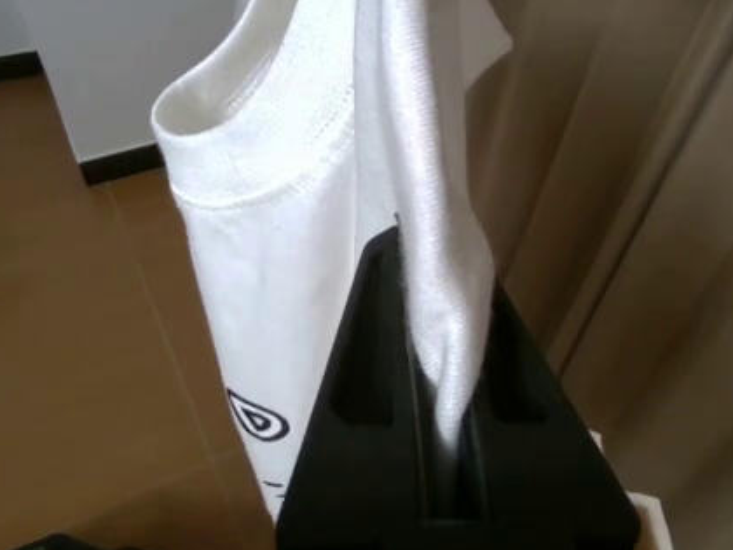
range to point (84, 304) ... 144.4 centimeters
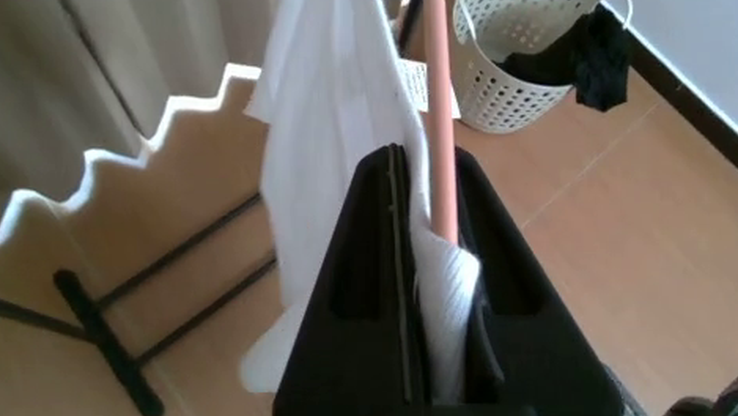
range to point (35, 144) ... 100.7 centimeters
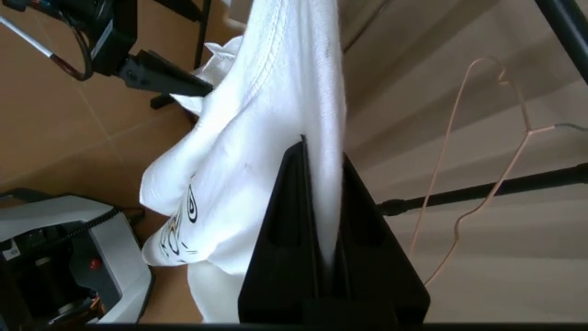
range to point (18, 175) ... 98.4 centimeters
